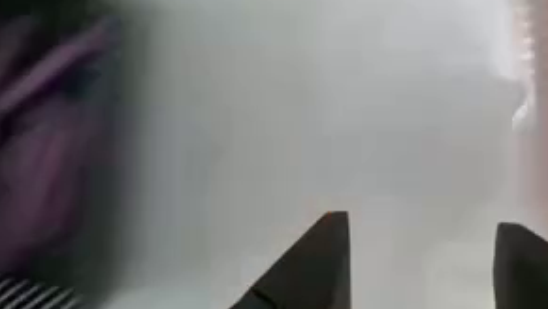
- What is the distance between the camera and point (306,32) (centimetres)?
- It's 24.6cm away.
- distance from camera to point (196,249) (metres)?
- Looks like 0.266m.
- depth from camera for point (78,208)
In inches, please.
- It's about 10.7in away.
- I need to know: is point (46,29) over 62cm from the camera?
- no
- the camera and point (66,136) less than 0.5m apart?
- yes
